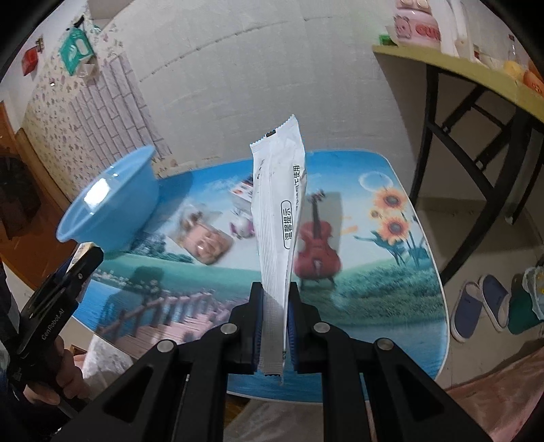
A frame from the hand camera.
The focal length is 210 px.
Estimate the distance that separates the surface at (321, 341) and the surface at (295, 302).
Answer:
3.0 cm
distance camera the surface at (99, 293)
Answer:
23.2 cm
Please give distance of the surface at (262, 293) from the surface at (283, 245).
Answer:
3.0 cm
